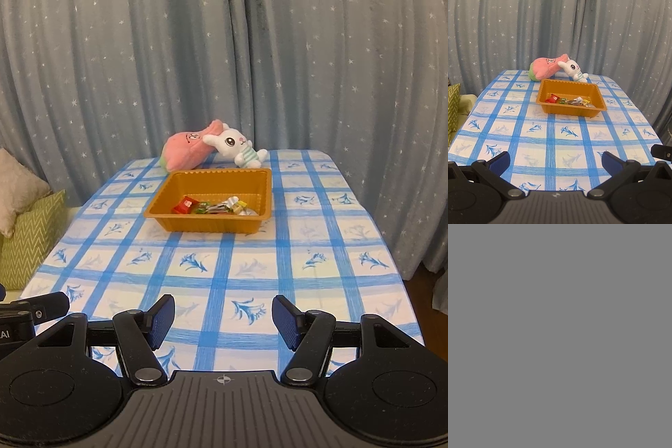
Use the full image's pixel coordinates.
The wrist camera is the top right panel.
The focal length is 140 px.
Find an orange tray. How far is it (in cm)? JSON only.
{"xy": [599, 96], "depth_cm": 57.6}
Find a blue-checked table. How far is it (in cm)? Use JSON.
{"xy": [552, 142], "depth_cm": 44.1}
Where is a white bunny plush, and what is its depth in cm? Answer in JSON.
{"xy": [574, 70], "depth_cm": 71.9}
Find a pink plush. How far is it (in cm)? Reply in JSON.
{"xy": [546, 68], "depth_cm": 72.8}
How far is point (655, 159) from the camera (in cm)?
39.3
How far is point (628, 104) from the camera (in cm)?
66.9
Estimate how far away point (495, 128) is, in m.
0.461
